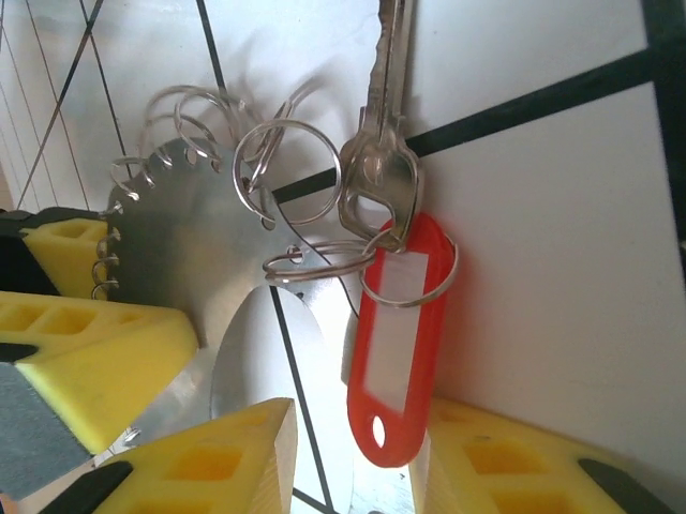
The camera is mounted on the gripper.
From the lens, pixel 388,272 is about 8.1 centimetres away.
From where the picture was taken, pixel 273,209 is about 9.7 centimetres away.
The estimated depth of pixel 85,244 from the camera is 13.9 centimetres.
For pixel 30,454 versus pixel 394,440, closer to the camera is pixel 394,440.
